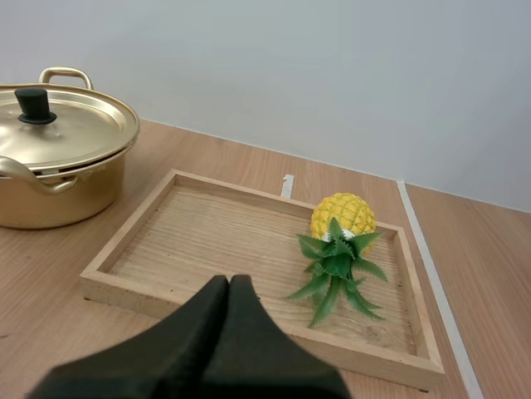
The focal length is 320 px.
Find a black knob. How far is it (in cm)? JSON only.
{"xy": [31, 99], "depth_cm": 26.4}
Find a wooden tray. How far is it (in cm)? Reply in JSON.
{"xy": [177, 240], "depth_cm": 29.0}
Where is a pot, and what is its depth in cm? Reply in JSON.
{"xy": [67, 136], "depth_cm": 27.4}
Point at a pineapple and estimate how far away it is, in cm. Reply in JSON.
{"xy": [343, 224], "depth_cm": 26.8}
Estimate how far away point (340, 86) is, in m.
0.42
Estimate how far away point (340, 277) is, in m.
0.23
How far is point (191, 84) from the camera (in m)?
0.45
